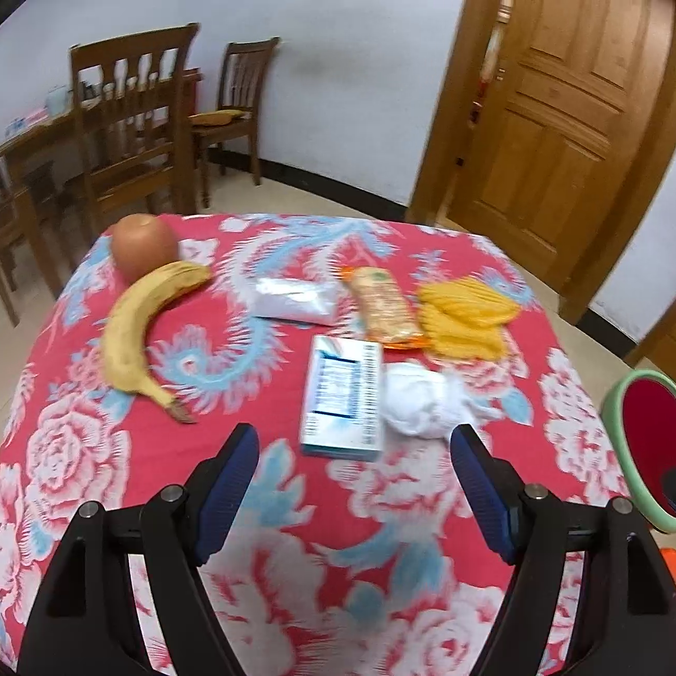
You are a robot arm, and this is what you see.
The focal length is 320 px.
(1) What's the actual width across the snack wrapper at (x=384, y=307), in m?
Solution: 0.046 m
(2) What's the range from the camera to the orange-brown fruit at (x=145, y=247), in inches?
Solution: 9.3 in
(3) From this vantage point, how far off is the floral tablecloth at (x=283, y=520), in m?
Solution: 0.166 m
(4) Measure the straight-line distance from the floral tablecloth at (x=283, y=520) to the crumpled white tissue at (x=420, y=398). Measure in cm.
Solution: 11.1 cm
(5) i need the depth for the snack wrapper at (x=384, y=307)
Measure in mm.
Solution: 271 mm
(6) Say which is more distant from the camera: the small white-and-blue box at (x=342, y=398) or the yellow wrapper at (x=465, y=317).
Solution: The yellow wrapper
